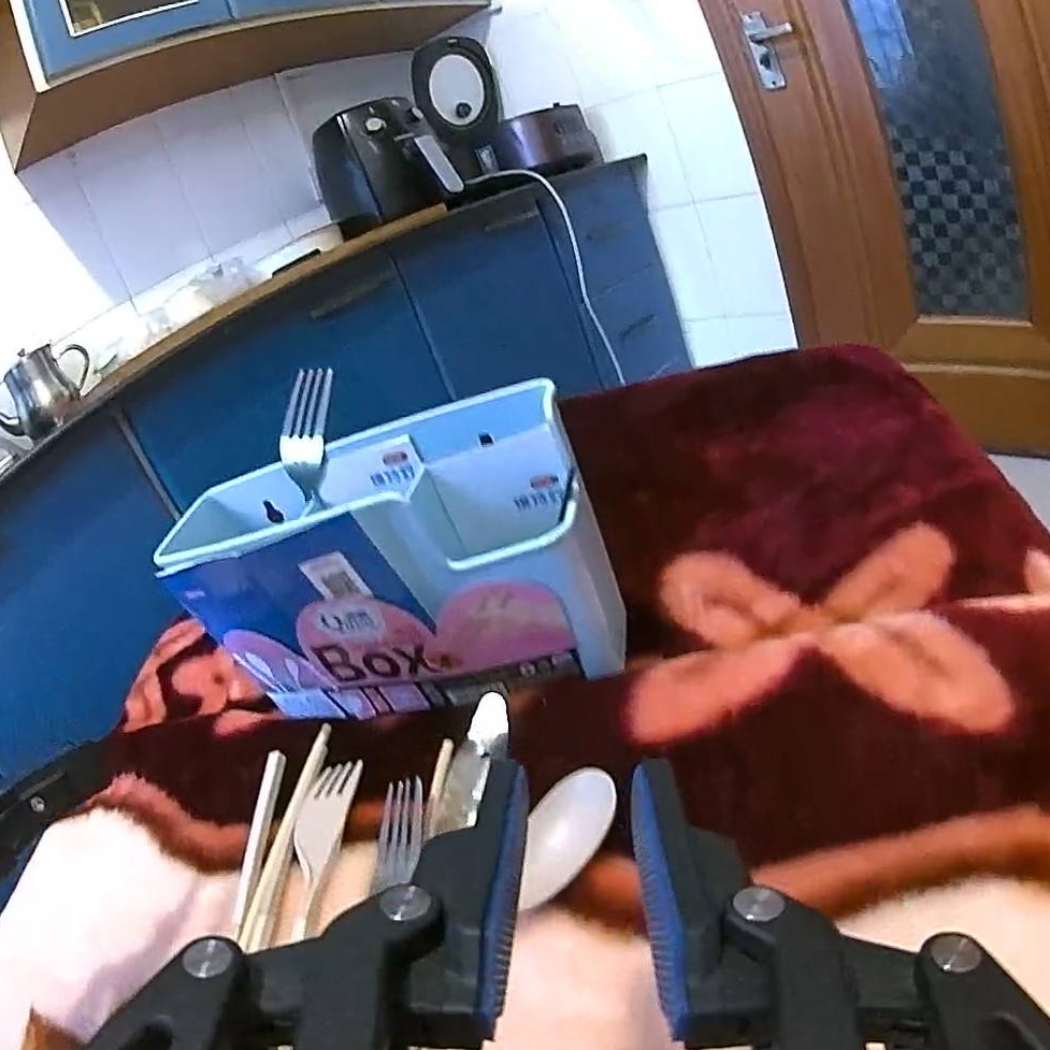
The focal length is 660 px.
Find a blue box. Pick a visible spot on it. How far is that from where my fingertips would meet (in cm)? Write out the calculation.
Where the fingertips would meet: pixel (580, 794), depth ≈ 12.9 cm
Blue box: pixel (402, 566), depth ≈ 23.1 cm
Ahead = object depth − fingertip depth = 23.1 − 12.9 = 10.2 cm
Right of the fingertips ≈ -6.3 cm
Down from the fingertips ≈ -5.3 cm
Total distance = √(ahead² + right² + down²) = √(10.2² + (-6.3)² + (-5.3)²) = 13.1 cm
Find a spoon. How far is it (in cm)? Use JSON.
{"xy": [569, 835], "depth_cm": 20.3}
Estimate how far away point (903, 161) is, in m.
0.95
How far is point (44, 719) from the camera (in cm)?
56.8
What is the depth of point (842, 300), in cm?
123.4
